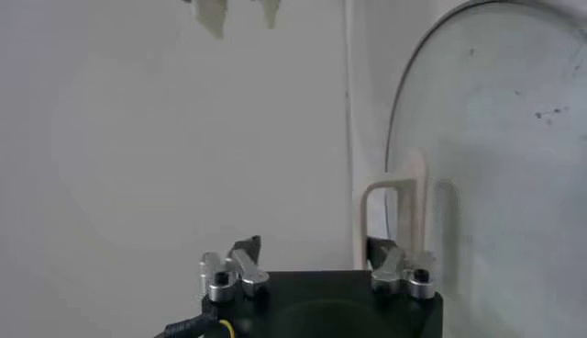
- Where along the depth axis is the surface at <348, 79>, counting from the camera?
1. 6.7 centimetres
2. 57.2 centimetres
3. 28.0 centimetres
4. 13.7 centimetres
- 2
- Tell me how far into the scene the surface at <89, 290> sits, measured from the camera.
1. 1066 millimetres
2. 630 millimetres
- 2
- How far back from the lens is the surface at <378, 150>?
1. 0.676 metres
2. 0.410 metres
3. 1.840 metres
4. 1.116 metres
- 2
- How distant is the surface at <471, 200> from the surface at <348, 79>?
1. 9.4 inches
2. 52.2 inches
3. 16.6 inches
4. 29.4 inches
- 3
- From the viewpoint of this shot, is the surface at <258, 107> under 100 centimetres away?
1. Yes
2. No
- 1
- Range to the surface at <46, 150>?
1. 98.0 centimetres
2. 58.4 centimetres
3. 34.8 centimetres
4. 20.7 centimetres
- 2
